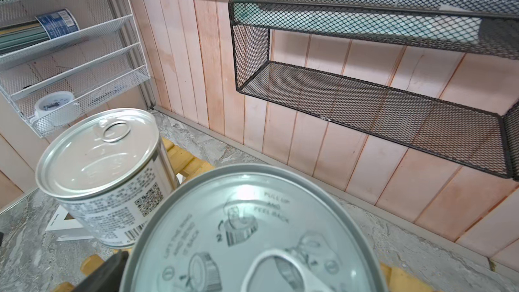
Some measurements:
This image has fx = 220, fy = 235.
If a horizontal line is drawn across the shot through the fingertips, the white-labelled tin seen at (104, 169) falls above it.
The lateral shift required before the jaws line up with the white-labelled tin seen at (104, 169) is 8.0 cm to the left.
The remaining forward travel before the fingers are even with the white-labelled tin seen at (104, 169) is 5.0 cm.
